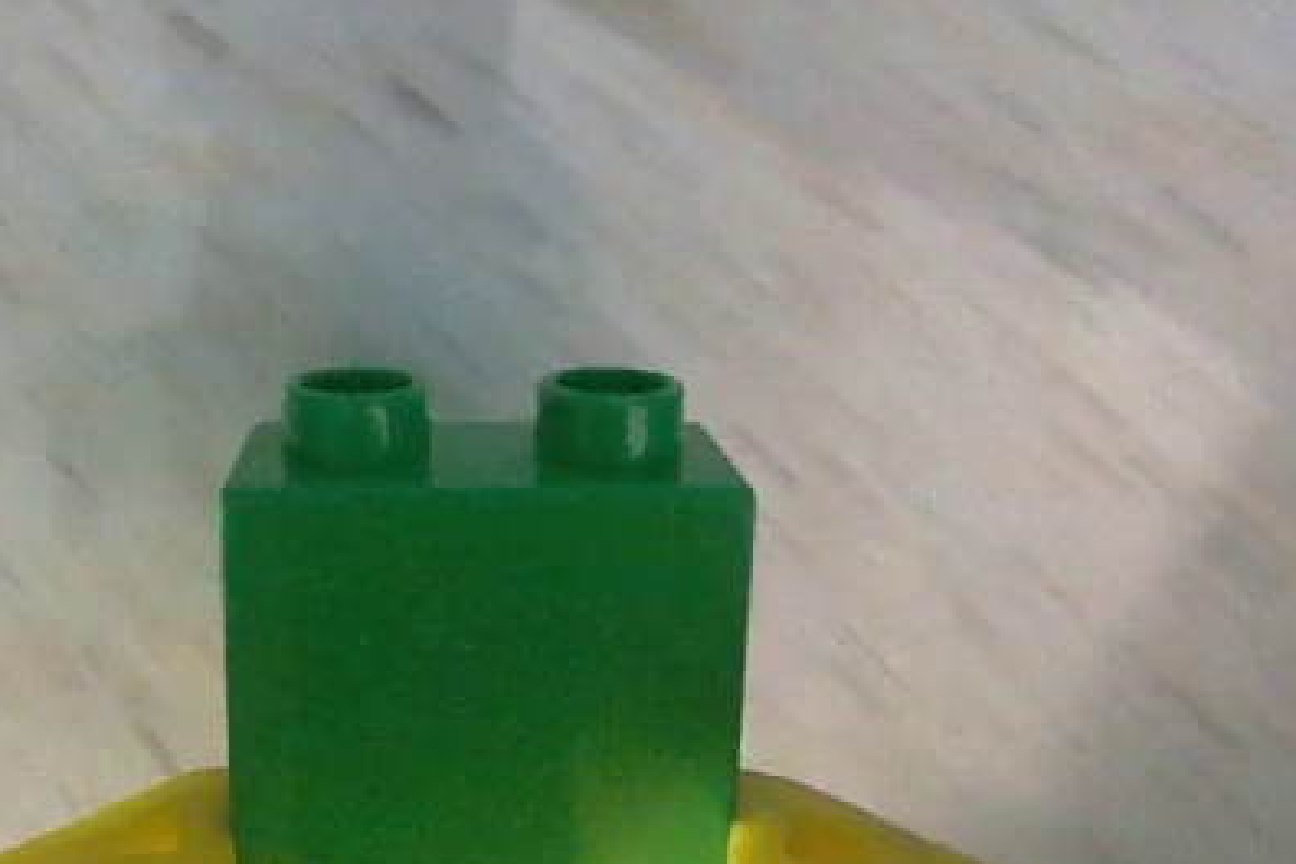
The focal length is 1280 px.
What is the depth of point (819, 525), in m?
0.120
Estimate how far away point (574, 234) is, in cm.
11.1
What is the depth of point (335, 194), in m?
0.108
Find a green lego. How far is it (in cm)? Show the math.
Pixel: (489, 620)
Edge pixels: (230, 705), (738, 705)
Apparent span = 738 - 230 = 508 px
True span ≈ 3.1 cm
Depth = focal length × true span / apparent span = 1280 × 3.1 / 508 = 7.8 cm
